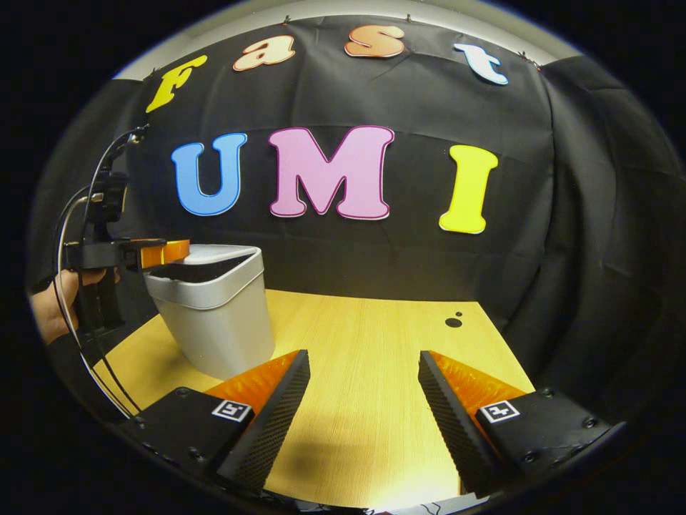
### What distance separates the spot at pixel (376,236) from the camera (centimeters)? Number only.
66.2

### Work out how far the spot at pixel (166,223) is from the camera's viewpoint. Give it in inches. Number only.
26.2

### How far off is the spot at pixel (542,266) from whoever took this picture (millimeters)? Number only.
609

